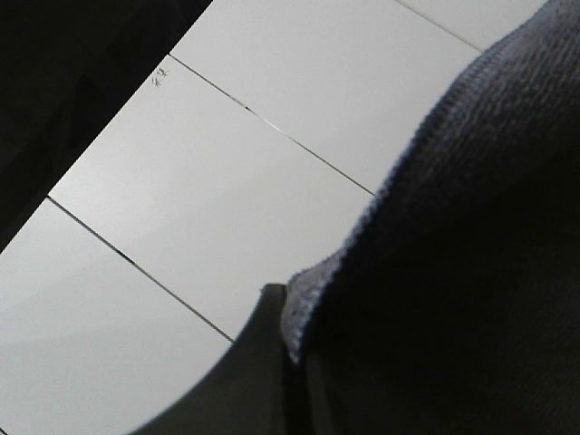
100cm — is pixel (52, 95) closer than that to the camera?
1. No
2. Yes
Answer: 1
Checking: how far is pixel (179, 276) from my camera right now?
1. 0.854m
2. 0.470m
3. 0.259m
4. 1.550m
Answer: 1
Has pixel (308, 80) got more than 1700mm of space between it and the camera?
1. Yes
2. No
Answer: 2
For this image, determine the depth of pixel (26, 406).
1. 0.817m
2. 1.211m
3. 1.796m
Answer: 1
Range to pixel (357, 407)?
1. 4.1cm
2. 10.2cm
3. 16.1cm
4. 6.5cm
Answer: 4
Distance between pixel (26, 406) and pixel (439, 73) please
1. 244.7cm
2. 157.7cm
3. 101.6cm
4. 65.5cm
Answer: 3
